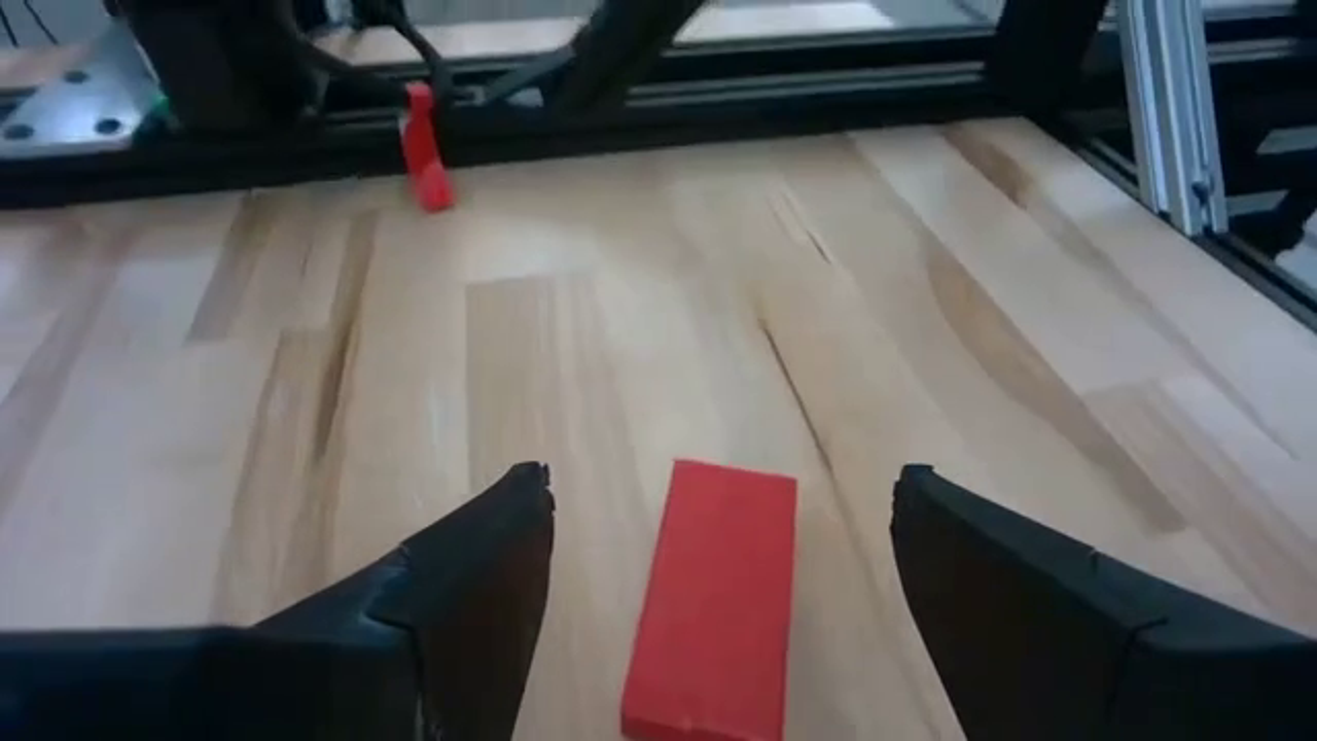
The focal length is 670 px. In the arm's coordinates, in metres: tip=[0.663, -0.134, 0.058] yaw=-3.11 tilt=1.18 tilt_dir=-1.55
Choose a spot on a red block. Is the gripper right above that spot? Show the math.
Red block: pixel (688, 639)
Going straight down, the gripper lands at: (710, 614)
Gap right in the image ≈ -0.004 m
Gap up in the image ≈ -0.005 m
Image right, in the arm's axes = (cos(yaw), sin(yaw)) = (cos(-3.11), sin(-3.11)) = (-1.000, -0.032)
Image up, in the arm's axes = (-sin(yaw), cos(yaw)) = (0.032, -1.000)
Move = gap right × image right + gap up × image up = -0.004 × (-1.000, -0.032) + (-0.005) × (0.032, -1.000) = (0.004, 0.005) m
Goal = tip + move = (0.663, -0.134) + (0.004, 0.005) = (0.667, -0.129) m
Distance to move = √(0.004² + 0.005²) = 0.006 m
Lined up (within 0.02 m)? 0.006 < 0.02, so yes
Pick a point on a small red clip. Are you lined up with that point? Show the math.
Small red clip: pixel (433, 186)
Going straight down, the gripper lands at: (710, 614)
Gap right in the image ≈ -0.100 m
Gap up in the image ≈ 0.176 m
Image right, in the arm's axes = (cos(yaw), sin(yaw)) = (cos(-3.11), sin(-3.11)) = (-1.000, -0.032)
Image up, in the arm's axes = (-sin(yaw), cos(yaw)) = (0.032, -1.000)
Move = gap right × image right + gap up × image up = -0.100 × (-1.000, -0.032) + 0.176 × (0.032, -1.000) = (0.106, -0.173) m
Goal = tip + move = (0.663, -0.134) + (0.106, -0.173) = (0.769, -0.307) m
Distance to move = √(0.106² + (-0.173)²) = 0.203 m
Lined up (within 0.02 m)? 0.203 ≥ 0.02, so no
